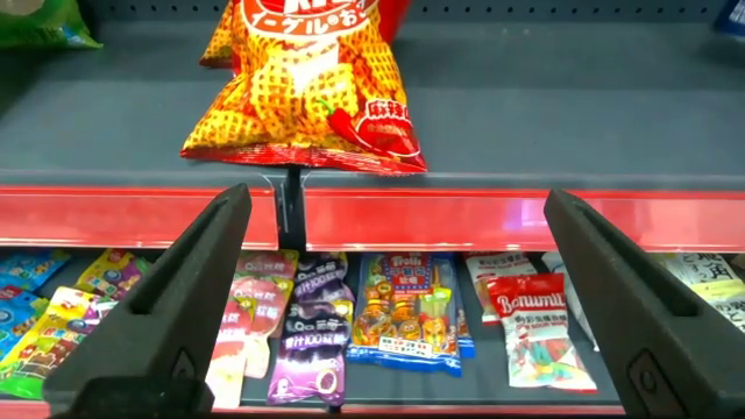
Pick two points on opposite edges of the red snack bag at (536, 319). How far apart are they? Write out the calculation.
Real size ≈ 17.5 cm
Endpoints: (527, 275), (552, 387)
Apparent size = √((552 − 527)² + (387 − 275)²) = 115 px
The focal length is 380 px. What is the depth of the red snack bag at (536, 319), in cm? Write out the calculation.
Distance from the camera = focal length × real size ÷ apparent size = 380 × 17.5 ÷ 115 = 57.8 cm
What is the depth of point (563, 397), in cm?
55.7
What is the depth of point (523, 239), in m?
0.24
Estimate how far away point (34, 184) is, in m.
0.23
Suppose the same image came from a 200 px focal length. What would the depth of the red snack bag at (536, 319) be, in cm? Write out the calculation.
Distance from the camera = focal length × real size ÷ apparent size = 200 × 17.5 ÷ 115 = 30.4 cm
